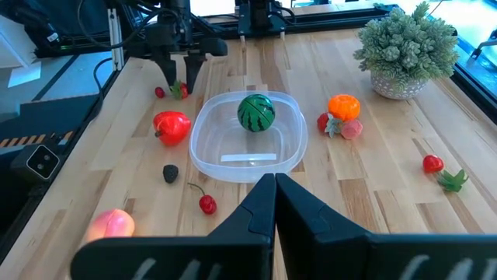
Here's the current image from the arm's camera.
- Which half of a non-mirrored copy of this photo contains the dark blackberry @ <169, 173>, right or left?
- Left.
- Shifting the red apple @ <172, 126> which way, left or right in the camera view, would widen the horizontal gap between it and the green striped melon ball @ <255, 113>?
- Left.
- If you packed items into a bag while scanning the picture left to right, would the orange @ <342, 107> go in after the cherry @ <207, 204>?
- Yes.
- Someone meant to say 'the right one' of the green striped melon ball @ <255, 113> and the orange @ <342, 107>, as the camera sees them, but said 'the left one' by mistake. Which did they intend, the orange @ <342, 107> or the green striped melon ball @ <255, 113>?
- The orange.
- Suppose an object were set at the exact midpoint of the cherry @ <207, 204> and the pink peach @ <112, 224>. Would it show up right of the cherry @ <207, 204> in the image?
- No.
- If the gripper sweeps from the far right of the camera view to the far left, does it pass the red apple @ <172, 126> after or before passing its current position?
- After.
